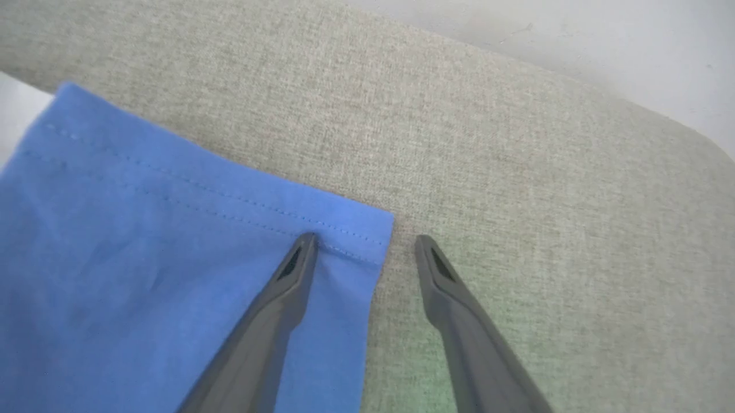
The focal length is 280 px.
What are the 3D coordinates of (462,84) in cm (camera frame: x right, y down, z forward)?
(5.4, -6.7, 15.5)

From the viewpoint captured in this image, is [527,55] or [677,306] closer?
[677,306]

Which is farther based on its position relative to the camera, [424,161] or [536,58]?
[536,58]

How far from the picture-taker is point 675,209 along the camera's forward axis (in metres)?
0.155

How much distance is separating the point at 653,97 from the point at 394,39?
30.2 centimetres

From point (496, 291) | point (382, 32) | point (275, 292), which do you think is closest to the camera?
point (275, 292)

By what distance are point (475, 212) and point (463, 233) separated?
0.012 meters

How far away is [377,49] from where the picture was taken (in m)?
0.151

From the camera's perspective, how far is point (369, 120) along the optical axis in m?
0.140

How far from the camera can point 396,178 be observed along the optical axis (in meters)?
0.135

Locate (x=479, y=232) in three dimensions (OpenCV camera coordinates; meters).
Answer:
(0.053, 0.013, 0.131)

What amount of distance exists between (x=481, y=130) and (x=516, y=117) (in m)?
0.023

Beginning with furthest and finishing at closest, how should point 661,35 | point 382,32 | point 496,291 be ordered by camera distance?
1. point 661,35
2. point 382,32
3. point 496,291

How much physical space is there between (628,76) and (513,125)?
8.31 inches

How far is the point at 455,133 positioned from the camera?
0.146m

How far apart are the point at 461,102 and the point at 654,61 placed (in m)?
0.223

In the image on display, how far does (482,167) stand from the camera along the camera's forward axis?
142 mm

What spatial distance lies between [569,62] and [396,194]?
244 mm

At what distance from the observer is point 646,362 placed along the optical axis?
128 mm

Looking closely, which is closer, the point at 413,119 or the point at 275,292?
the point at 275,292

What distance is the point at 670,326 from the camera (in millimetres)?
138

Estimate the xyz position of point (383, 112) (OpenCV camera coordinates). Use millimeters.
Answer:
(10, -47, 143)

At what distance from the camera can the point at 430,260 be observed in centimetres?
9.1
